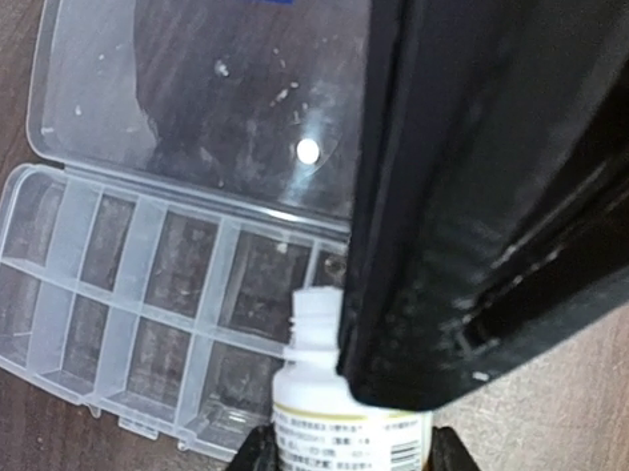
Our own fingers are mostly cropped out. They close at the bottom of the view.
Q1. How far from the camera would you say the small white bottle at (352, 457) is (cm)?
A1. 7.1

